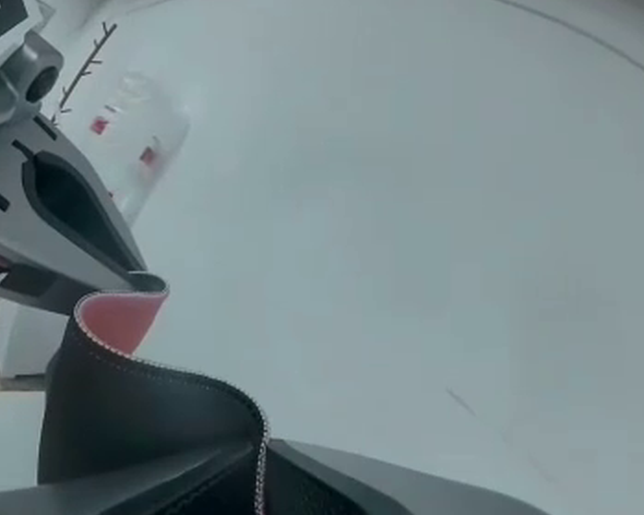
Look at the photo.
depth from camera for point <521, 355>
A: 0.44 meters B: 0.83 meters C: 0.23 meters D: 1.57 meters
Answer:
A
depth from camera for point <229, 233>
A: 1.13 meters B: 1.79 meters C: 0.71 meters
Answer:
C
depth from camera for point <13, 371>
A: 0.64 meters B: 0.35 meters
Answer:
A
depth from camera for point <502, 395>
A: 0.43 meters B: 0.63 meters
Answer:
A
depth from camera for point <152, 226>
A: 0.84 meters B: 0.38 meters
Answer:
A
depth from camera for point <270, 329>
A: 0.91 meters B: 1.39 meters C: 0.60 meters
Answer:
C
